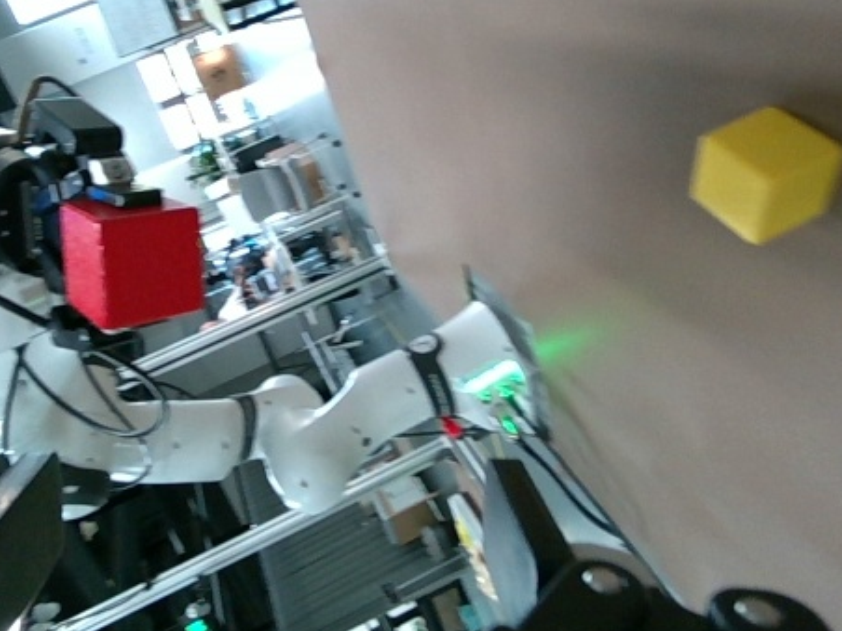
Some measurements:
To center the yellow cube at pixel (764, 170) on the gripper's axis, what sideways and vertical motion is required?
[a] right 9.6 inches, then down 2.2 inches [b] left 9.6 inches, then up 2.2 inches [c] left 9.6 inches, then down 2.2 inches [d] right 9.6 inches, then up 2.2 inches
[d]
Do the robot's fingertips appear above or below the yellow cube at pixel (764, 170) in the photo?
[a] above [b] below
[b]
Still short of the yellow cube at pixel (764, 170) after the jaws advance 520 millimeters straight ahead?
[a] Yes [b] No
[b]
